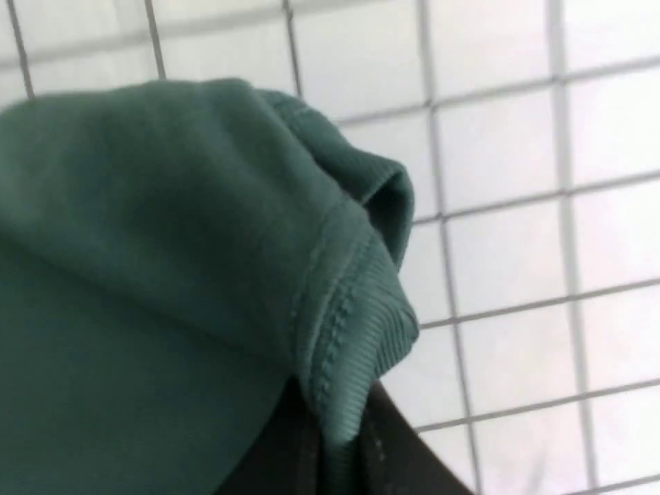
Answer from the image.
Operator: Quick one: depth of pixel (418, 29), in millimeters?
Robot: 206 mm
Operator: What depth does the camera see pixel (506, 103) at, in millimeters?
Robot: 212 mm
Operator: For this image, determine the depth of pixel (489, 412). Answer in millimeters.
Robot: 227 mm
